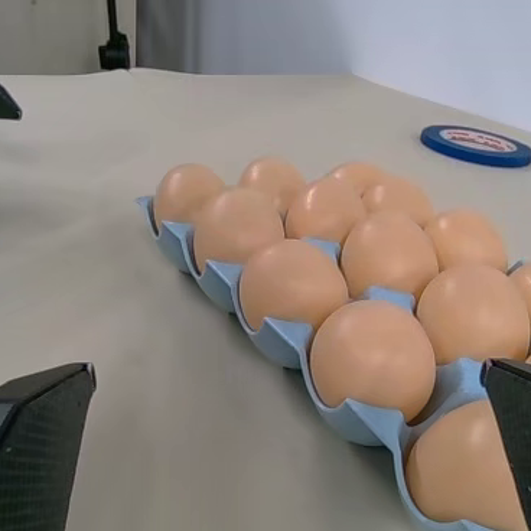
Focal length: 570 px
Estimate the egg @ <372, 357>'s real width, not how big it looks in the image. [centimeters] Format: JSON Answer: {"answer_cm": 4.3}
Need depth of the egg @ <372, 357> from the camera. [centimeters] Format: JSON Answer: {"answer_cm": 19.2}
